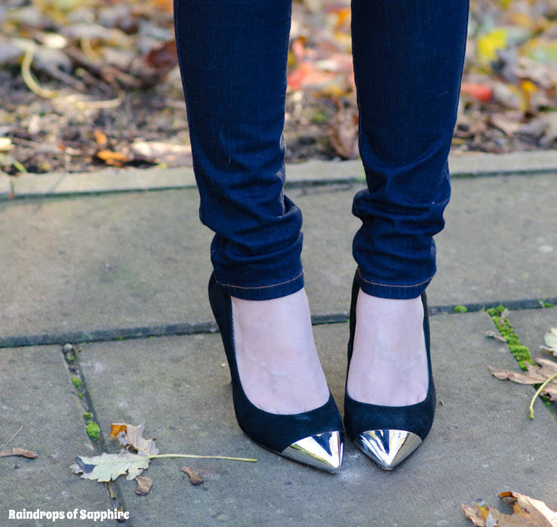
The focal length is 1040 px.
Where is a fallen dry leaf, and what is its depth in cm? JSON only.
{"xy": [128, 457], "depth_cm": 98.6}
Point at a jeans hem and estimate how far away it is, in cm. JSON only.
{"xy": [265, 289], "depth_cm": 98.8}
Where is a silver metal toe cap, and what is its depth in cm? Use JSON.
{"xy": [388, 446], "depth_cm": 98.8}
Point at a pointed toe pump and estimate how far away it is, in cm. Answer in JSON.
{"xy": [280, 429], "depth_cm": 99.8}
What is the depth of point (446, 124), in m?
0.966
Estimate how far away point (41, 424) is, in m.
1.036
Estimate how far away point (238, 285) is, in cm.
99.7
